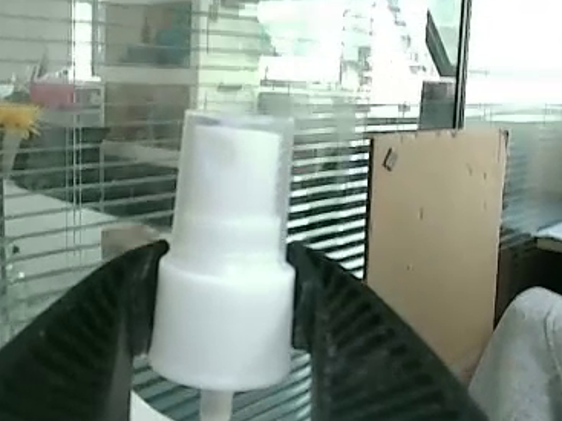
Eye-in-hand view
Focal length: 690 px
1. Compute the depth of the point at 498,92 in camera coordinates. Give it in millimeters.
1205 mm, roughly.
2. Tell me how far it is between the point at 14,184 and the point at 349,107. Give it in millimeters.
~476 mm
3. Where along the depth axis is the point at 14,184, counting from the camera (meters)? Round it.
Close to 0.65 m.
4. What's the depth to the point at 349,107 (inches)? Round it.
It's roughly 37 in from the lens.
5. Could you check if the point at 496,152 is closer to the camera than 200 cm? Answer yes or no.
yes
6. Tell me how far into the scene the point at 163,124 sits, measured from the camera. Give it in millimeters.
I'd estimate 749 mm.
